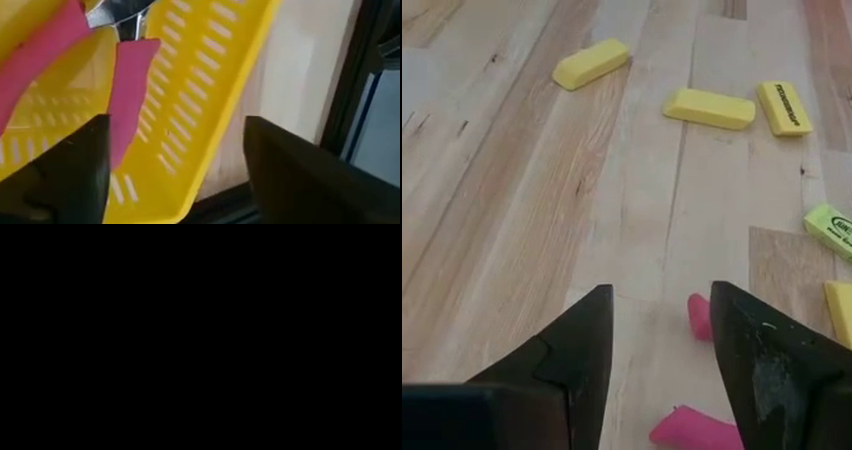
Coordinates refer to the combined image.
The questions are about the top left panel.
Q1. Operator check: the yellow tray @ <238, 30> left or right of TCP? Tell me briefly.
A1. Aligning the TCP with the yellow tray @ <238, 30> requires a shift to the right.

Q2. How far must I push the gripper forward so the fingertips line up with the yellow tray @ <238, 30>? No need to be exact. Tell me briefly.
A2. The approach-axis offset between the TCP and the yellow tray @ <238, 30> is 4 centimetres.

